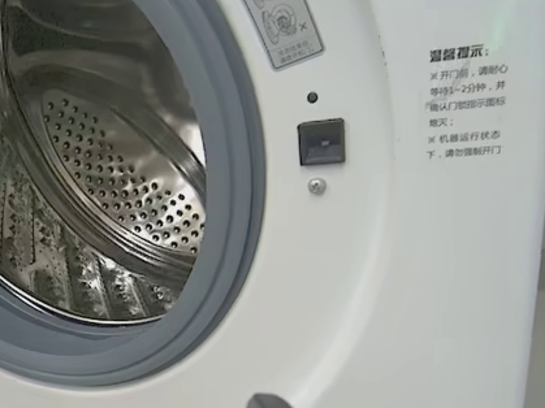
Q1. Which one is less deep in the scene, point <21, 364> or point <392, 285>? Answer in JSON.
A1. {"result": "point <392, 285>"}

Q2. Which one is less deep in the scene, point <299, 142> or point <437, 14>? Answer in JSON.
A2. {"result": "point <437, 14>"}

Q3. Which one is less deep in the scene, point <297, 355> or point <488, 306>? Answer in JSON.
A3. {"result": "point <488, 306>"}

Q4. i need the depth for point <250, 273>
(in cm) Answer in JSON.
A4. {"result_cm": 38.3}

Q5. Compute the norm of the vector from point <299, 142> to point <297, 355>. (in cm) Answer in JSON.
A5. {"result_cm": 12.8}

